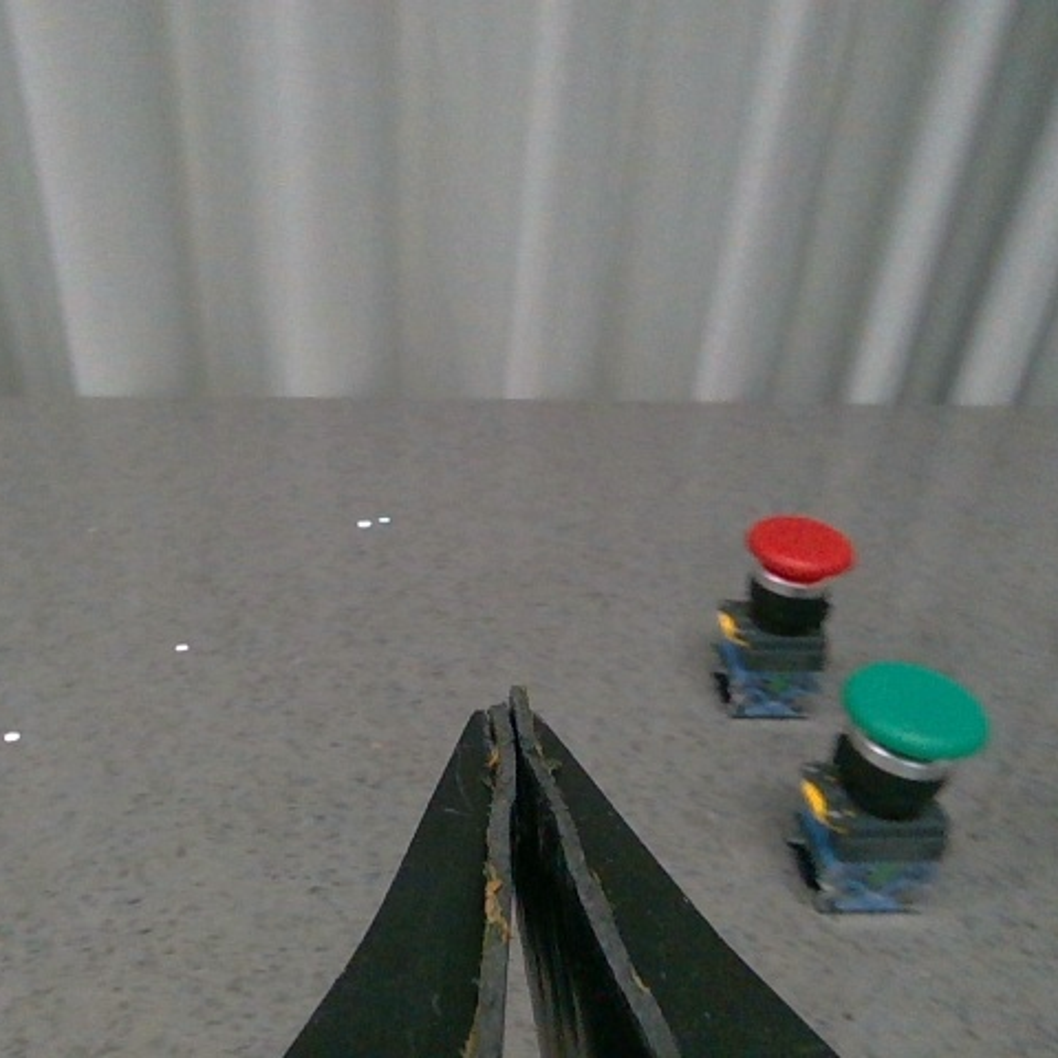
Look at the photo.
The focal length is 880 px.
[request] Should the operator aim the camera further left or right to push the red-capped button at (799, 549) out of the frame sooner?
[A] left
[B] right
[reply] A
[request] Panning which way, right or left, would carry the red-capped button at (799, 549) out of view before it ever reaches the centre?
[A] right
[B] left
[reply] B
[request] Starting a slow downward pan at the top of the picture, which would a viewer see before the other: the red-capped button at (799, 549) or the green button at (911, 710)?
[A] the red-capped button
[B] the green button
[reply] A
